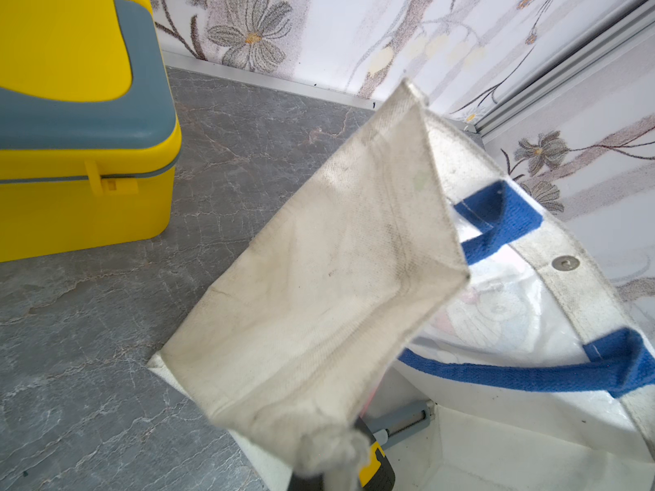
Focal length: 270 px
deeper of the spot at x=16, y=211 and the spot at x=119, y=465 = the spot at x=119, y=465
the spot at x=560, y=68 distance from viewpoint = 55.7 centimeters
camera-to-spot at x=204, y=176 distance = 27.2 centimeters
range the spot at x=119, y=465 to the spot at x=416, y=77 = 61.1 centimeters
